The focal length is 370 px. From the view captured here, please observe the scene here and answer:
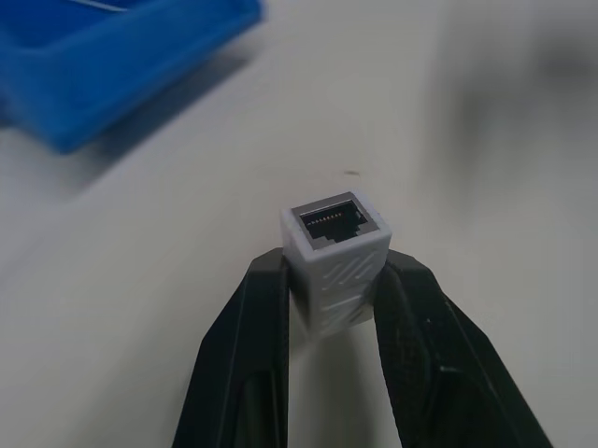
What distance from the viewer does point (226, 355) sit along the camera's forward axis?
0.208 feet

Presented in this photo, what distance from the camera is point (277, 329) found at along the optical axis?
0.067 meters

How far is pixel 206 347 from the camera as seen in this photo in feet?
0.212

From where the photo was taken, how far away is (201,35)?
16.0 centimetres

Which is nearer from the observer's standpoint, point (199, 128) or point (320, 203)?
point (320, 203)

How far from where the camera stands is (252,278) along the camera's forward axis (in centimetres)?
7.9

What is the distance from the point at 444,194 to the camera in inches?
6.56

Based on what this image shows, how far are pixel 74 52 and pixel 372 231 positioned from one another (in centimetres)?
11.3

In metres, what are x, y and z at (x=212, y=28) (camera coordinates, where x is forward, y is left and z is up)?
(0.164, 0.039, 0.089)

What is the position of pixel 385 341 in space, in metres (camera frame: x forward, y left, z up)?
(0.082, -0.019, -0.026)

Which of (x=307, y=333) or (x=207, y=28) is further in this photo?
(x=207, y=28)

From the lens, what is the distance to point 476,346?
64mm

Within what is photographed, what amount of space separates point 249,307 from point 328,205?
0.029 meters

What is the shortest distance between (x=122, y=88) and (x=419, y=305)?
131mm

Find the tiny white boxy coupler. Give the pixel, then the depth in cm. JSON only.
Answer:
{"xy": [335, 253], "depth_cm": 7.7}

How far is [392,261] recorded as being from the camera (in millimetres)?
85

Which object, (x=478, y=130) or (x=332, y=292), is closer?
(x=332, y=292)

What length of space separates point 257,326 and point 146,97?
0.398ft
